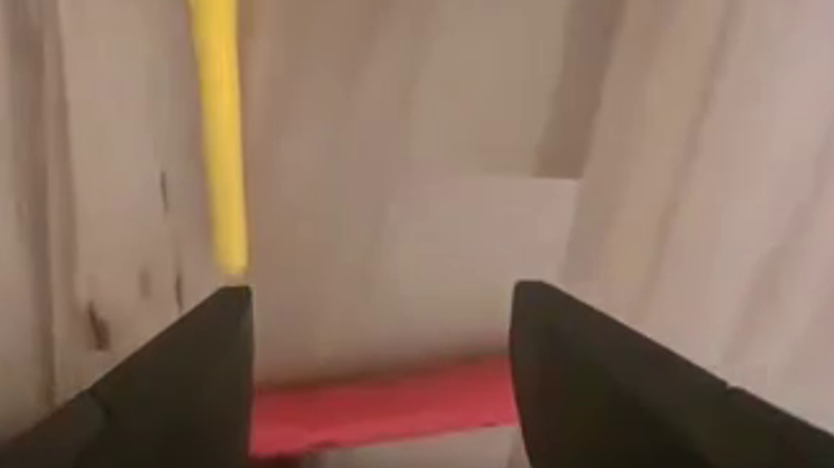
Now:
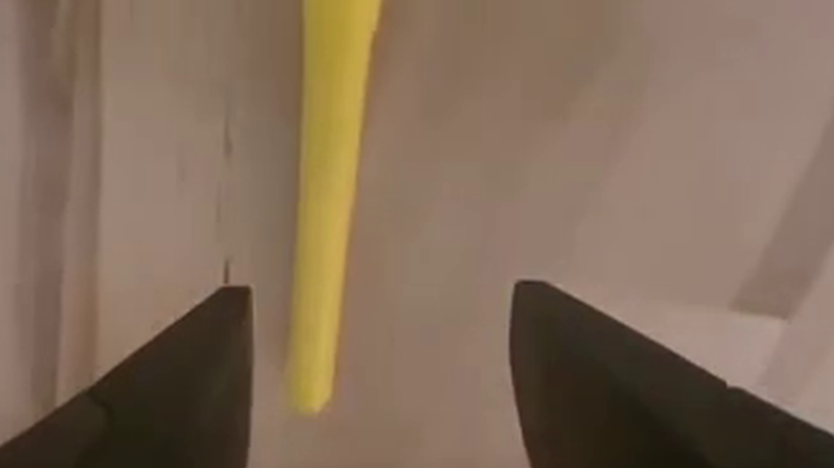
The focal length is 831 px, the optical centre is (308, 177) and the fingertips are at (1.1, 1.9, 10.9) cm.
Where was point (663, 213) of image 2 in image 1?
[468, 103]
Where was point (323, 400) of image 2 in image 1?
[241, 266]
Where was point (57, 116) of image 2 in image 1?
[32, 57]
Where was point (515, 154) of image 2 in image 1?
[352, 69]
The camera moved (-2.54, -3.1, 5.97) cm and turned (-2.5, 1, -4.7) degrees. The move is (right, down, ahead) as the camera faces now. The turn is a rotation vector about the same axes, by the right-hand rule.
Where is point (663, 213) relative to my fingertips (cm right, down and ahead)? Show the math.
Match in image 1: (468, 103)
Lens distortion: small
Corrected for the turn = (468, 103) rotated by (2.5, -1, 4.7) degrees = (461, 79)
Shift in x = 461 − 663 = -202 px
Pixels from centre = 461 − 308 = 153 px
Depth = (focal length × move right − pixels from centre × move ahead) ÷ shift = (831 × (-2.54) − 153 × 5.97) ÷ (-202) = (-2110.74 − 913.41) ÷ (-202) = -3024.15 ÷ (-202) = 15.0 cm
Right of the camera = (x − centre x) × depth ÷ focal length = (663 − 308) × 15.0 ÷ 831 = 6.4 cm
Down from the camera = (y − centre y) × depth ÷ focal length = (213 − 177) × 15.0 ÷ 831 = 0.6 cm
From the fingertips = (right, down, depth) − fingertips = (6.4, 0.6, 15.0) − (1.1, 1.9, 10.9) = (5.3, -1.3, 4.1) cm
Is that point where the fingertips would close? no
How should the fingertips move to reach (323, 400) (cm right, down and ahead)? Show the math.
Match in image 1: (241, 266)
Lens distortion: small
Corrected for the turn = (241, 266) rotated by (2.5, -1, 4.7) degrees = (221, 223)
Shift in y = 223 − 400 = -177 px
Pixels from centre = 223 − 177 = 46 px
Depth = (focal length × move down − pixels from centre × move ahead) ÷ shift = (831 × (-3.1) − 46 × 5.97) ÷ (-177) = (-2576.1 − 274.62) ÷ (-177) = -2850.72 ÷ (-177) = 16.1 cm
Right of the camera = (x − centre x) × depth ÷ focal length = (323 − 308) × 16.1 ÷ 831 = 0.3 cm
Down from the camera = (y − centre y) × depth ÷ focal length = (400 − 177) × 16.1 ÷ 831 = 4.3 cm
From the fingertips = (right, down, depth) − fingertips = (0.3, 4.3, 16.1) − (1.1, 1.9, 10.9) = (-0.8, 2.4, 5.2) cm
Is that point where the fingertips would close? no
